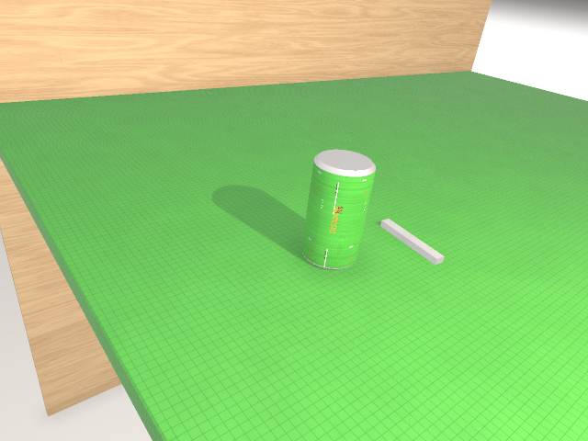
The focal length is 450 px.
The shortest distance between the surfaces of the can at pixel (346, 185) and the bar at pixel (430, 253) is 0.076 m.
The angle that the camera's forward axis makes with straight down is 61 degrees.
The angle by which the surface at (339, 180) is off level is 90 degrees.
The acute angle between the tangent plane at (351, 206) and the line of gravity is 0 degrees.
